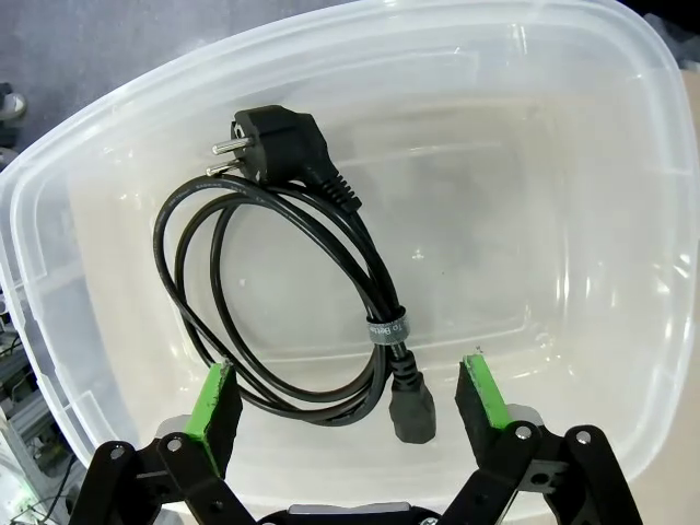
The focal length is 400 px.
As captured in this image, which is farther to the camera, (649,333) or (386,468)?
(386,468)

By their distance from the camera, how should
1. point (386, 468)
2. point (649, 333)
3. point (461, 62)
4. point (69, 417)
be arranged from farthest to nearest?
point (386, 468) > point (69, 417) > point (461, 62) > point (649, 333)

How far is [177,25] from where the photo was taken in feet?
3.519

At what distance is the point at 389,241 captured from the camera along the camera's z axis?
0.235 metres

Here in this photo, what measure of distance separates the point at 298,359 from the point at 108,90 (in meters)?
1.446

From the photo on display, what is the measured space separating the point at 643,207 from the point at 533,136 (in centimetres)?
9.0

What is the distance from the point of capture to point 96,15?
43.31 inches

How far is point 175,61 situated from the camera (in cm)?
12.1

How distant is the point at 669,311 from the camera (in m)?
0.116

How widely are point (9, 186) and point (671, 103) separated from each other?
30.3 centimetres

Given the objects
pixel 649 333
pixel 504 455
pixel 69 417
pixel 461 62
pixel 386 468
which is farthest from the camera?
pixel 386 468

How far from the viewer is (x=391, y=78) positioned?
0.589 ft

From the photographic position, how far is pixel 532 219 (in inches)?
8.50

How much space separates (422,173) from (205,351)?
0.623 feet

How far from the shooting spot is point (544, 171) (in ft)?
0.677

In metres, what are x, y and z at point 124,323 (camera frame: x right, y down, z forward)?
(-0.163, 0.039, 0.255)

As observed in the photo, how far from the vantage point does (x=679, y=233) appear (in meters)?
0.107

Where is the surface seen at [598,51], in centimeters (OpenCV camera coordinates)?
(9.1, -7.9, 10.9)

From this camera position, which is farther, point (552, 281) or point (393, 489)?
point (393, 489)

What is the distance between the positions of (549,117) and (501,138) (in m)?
0.034

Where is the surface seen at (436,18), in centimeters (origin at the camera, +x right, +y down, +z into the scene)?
(2.8, -8.1, 10.8)

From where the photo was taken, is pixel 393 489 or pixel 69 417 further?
pixel 393 489

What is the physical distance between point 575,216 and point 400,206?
0.107m
